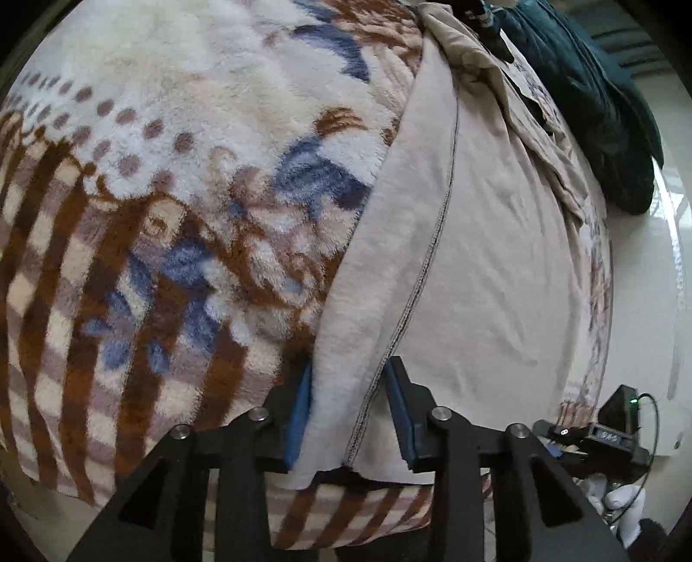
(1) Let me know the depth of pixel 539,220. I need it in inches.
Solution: Approx. 8.1 inches
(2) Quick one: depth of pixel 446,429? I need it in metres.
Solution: Approx. 0.069 metres
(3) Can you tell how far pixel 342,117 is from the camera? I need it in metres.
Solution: Approx. 0.114 metres
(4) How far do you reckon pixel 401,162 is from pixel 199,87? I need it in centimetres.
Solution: Approx. 11.1 centimetres
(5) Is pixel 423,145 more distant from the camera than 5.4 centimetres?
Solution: Yes
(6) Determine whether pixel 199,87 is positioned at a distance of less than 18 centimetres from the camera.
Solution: Yes
